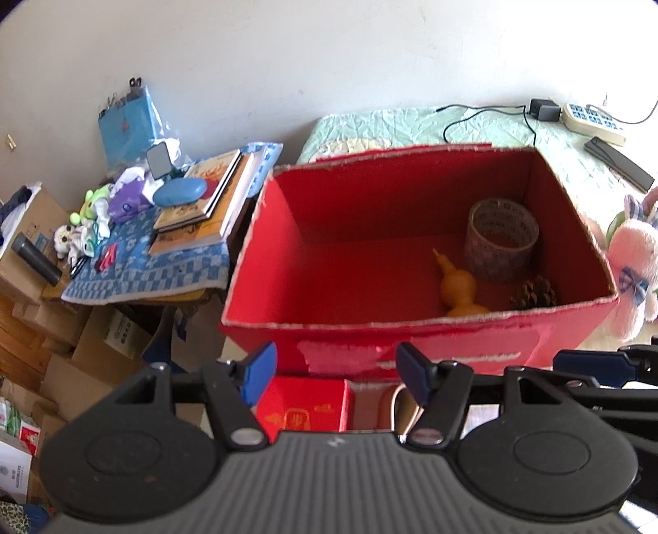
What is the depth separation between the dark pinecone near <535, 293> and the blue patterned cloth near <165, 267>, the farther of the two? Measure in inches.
9.5
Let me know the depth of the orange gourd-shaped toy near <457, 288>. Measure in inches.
11.6
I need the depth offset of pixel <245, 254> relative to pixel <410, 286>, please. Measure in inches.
-3.8
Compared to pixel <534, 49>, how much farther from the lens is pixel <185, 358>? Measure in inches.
17.5
